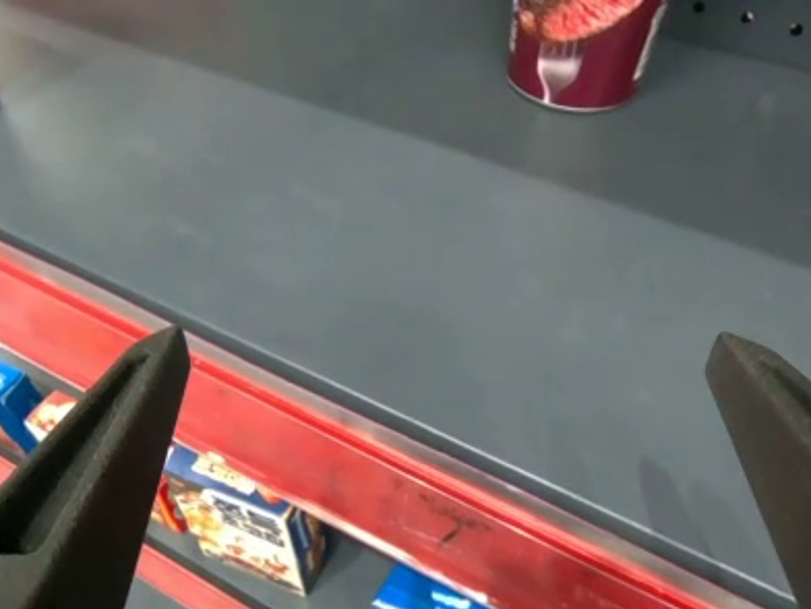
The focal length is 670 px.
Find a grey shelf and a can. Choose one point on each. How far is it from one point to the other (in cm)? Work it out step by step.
Grey shelf: pixel (429, 270), depth ~ 28.8 cm
Can: pixel (586, 48), depth ~ 32.4 cm
Difference in the image plane ~ 13.7 cm
Depth difference = 32.4 - 28.8 = 3.6 cm
Straight-line distance = sqrt(difference in the image plane**2 + depth difference**2) = sqrt(13.7**2 + 3.6**2) = 14.2 cm
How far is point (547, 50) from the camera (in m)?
0.33
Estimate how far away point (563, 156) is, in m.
0.33
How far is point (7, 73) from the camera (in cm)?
36.5
